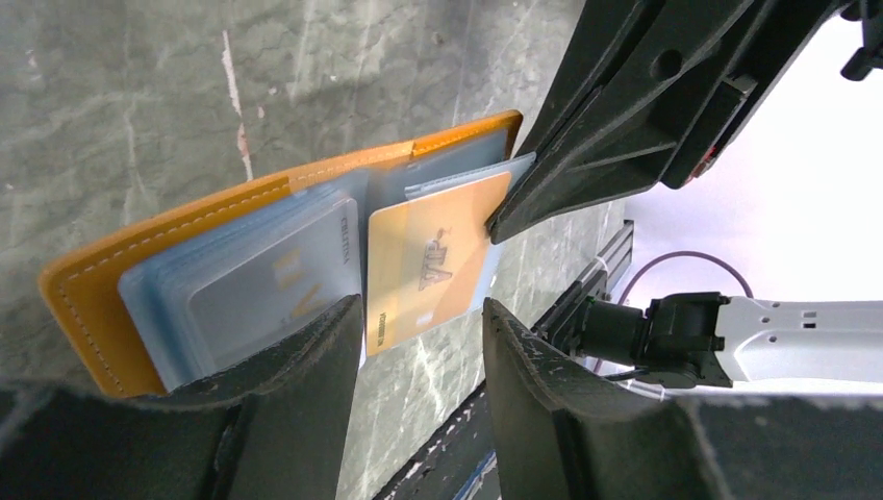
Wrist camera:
Which way along the image's horizontal axis does the tan credit card located at [427, 233] need to go to meet the card holder located at [78, 280]? Choose left or right.
A: right B: left
B
If we drive the gripper forward 1 centimeter, do the fingertips stop short of the point where they'd be even with the tan credit card located at [427, 233]?
A: Yes B: No
A
Relative to the camera, is the card holder located at [78, 280] closer or farther than the tan credit card located at [427, 233]?
A: farther B: closer
B
